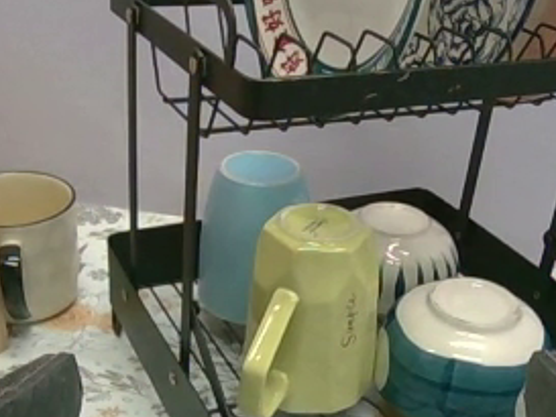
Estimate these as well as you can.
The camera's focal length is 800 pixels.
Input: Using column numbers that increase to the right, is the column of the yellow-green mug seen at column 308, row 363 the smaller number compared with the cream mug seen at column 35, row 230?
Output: no
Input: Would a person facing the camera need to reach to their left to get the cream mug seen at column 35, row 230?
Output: no
